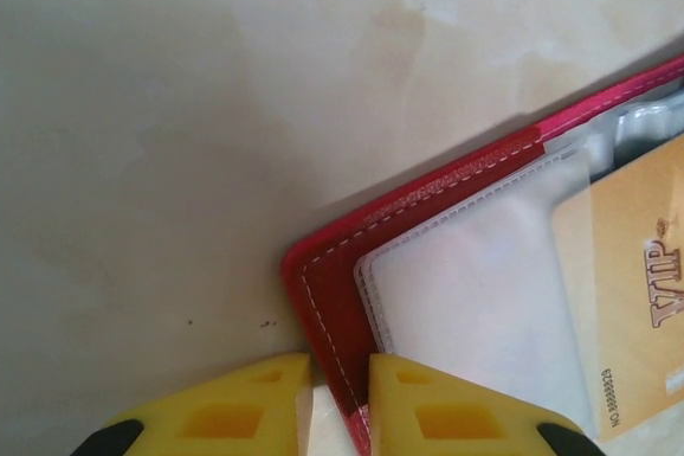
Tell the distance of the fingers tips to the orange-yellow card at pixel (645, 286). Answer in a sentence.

Distance is 3.2 in.

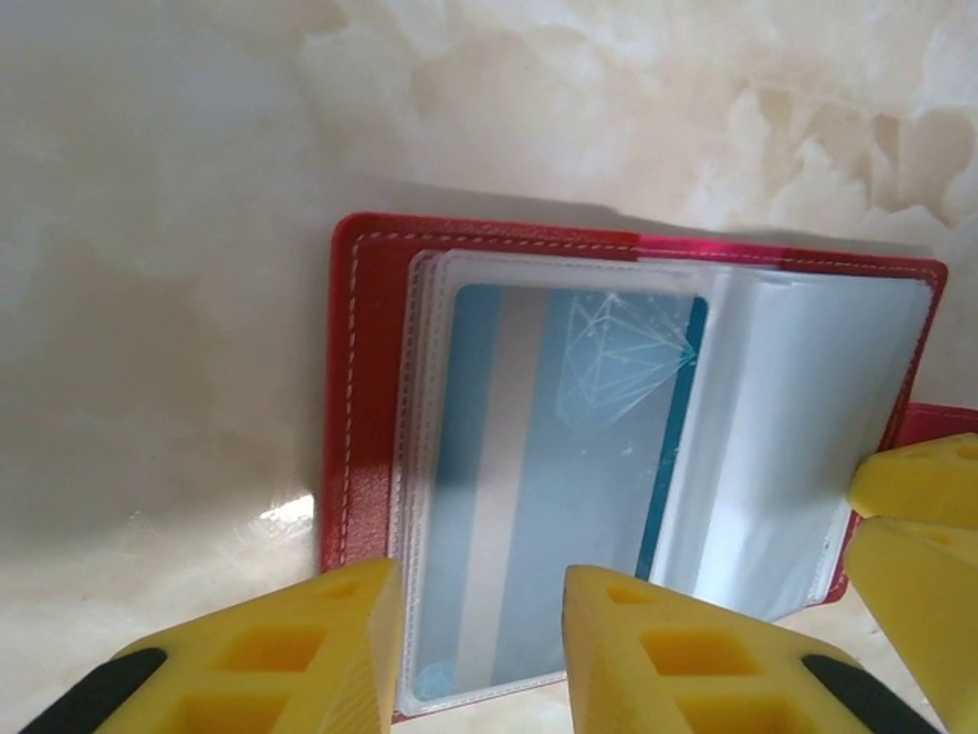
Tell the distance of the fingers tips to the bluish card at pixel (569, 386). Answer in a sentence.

Distance is 1.7 in.

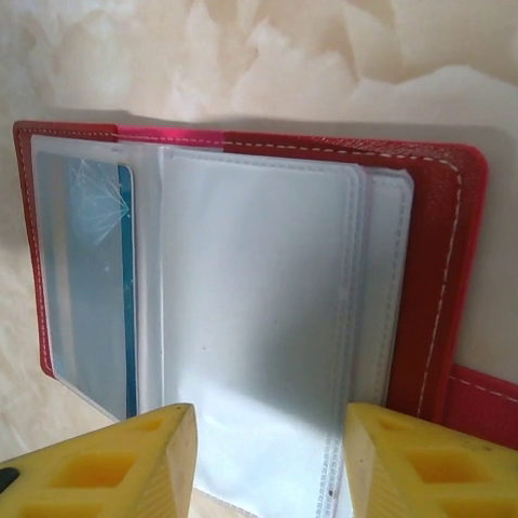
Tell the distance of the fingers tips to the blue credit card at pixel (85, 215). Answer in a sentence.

Distance is 3.6 in.

